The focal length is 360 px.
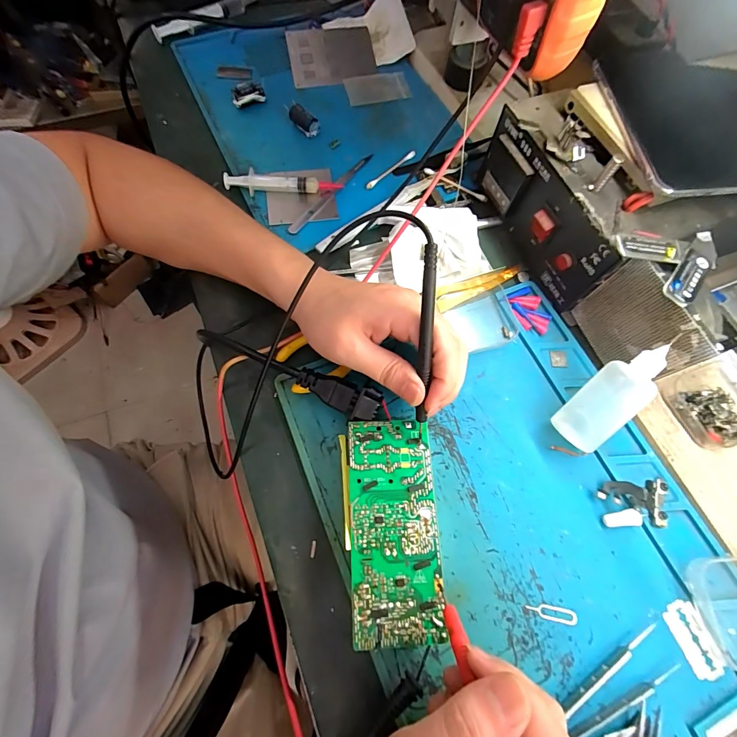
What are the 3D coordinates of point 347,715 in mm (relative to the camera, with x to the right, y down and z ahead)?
(-13, 210, 220)

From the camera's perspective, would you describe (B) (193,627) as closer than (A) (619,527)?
No

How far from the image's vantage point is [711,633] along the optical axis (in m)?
0.237

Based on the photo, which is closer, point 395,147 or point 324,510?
point 324,510

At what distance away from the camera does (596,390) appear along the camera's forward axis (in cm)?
26.2

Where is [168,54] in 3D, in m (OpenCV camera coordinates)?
(-0.243, -0.381, 0.442)

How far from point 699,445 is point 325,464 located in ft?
0.972

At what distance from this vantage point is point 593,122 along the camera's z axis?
27.8 cm

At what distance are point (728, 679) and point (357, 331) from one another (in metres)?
0.321

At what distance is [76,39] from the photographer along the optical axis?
748mm

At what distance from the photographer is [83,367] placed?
3.592 feet

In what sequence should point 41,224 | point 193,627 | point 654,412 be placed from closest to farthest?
point 41,224
point 654,412
point 193,627

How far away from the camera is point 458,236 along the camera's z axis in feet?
1.119

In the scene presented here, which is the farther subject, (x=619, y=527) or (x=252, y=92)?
(x=252, y=92)

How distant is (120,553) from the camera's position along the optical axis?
0.311m

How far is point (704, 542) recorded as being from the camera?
10.13 inches

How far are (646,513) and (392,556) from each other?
187 millimetres

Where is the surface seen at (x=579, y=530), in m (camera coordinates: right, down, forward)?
(0.151, 0.116, 0.261)

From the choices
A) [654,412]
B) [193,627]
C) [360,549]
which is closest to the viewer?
[360,549]

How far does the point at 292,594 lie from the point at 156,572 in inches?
7.15

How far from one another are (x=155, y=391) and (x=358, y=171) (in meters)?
0.976

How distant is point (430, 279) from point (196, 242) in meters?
0.187

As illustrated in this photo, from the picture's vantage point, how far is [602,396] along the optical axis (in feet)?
0.853
